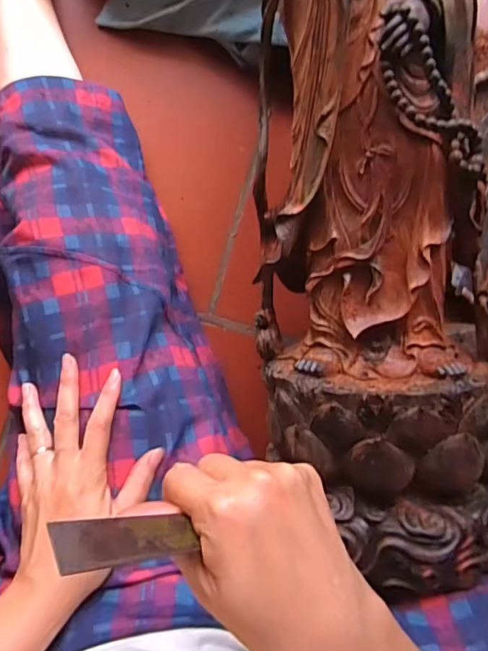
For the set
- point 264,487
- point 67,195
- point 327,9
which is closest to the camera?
point 264,487

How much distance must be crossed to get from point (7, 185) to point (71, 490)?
308 mm

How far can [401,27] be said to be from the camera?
33.4 cm

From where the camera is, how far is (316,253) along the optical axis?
426mm

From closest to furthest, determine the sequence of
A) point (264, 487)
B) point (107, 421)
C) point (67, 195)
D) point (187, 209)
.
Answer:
1. point (264, 487)
2. point (107, 421)
3. point (67, 195)
4. point (187, 209)

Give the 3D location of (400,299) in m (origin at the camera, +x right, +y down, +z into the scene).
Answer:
(0.133, -0.025, 0.411)

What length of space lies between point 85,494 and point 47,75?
1.488 feet

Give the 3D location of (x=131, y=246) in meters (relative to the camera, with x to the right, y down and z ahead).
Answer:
(-0.113, -0.082, 0.478)

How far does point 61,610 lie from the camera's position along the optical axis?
0.376 metres

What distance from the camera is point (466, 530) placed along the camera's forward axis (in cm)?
39.7

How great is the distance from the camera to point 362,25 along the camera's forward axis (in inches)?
14.12

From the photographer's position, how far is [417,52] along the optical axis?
0.340 metres

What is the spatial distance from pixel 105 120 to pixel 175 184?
116mm

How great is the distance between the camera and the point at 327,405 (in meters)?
0.397

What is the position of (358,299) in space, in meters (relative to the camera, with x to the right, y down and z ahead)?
(0.099, -0.025, 0.418)

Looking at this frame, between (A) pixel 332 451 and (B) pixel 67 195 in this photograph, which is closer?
(A) pixel 332 451

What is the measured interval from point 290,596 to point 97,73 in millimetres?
600

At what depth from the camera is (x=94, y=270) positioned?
44.6 cm

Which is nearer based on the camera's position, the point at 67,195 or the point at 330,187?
the point at 330,187

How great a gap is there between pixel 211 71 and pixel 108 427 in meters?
0.457

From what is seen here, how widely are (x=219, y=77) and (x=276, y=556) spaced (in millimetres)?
556

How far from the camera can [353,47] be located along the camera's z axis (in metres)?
0.363

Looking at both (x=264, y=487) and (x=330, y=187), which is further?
(x=330, y=187)
